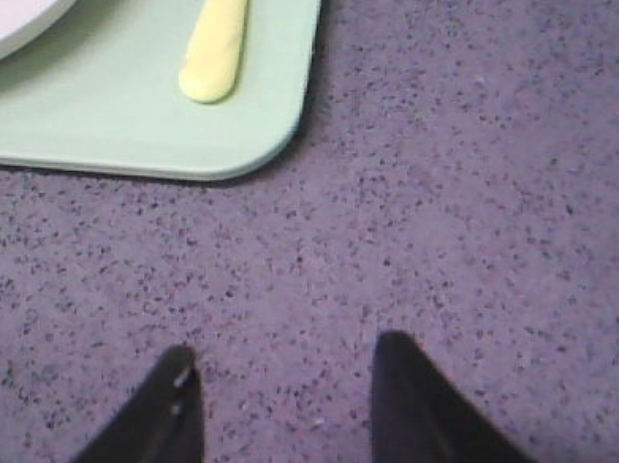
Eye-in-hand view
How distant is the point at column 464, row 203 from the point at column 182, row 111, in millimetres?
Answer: about 115mm
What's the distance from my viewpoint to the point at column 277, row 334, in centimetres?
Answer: about 26.0cm
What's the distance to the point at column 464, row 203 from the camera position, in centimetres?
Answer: about 28.1cm
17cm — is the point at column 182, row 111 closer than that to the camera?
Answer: nope
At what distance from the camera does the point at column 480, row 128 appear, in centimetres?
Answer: about 29.6cm
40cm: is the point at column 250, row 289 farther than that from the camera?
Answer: nope
